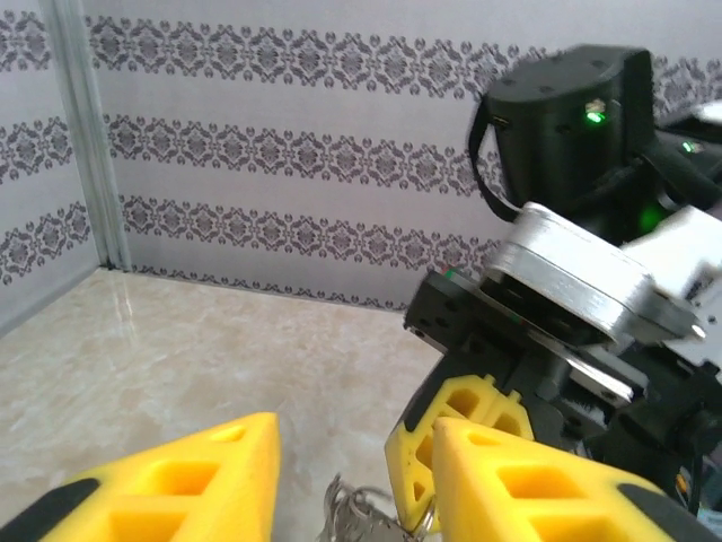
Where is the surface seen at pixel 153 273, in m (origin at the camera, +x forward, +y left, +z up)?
(0.824, 0.372, 0.002)

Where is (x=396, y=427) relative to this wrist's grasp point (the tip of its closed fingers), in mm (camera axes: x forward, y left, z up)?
(85, -17, -27)

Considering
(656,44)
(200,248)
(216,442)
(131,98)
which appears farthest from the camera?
(200,248)

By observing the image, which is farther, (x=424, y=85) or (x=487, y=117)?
(x=424, y=85)

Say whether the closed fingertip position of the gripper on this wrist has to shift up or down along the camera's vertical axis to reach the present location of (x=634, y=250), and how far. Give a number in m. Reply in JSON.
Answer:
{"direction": "up", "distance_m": 0.042}

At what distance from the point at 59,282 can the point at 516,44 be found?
753mm

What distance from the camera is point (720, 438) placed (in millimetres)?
359

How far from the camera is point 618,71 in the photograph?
0.182m

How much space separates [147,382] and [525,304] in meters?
0.479

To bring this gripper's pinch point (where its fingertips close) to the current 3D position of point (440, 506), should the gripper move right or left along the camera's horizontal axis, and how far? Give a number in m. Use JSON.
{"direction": "right", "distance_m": 0.017}

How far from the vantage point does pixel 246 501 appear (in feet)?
0.228

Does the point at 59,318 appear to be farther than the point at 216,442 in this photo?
Yes

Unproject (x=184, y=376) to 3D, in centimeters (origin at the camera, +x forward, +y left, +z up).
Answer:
(52.8, 20.2, -12.2)

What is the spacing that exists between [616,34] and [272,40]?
440mm

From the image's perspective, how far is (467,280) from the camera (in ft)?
0.632

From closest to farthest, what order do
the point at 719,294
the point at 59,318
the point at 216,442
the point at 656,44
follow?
the point at 216,442 < the point at 719,294 < the point at 656,44 < the point at 59,318

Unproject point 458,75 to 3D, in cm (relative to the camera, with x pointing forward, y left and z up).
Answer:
(58.8, -14.0, 26.6)

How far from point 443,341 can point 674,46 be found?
56.3 cm

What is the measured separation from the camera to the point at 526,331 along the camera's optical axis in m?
0.182

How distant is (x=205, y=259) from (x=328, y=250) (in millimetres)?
228

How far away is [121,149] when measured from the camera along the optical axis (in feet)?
2.373

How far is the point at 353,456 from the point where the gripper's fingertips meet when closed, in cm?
37.8

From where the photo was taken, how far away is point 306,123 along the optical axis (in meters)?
0.653

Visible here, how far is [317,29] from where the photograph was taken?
591 millimetres

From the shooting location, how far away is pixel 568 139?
0.192 metres

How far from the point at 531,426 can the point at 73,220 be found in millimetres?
775
